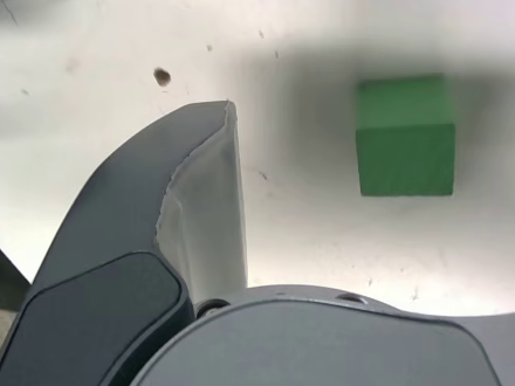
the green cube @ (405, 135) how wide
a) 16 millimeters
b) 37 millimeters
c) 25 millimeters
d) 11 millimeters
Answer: b
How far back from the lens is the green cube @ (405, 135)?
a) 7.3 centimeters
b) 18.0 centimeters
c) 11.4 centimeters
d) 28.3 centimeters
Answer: b
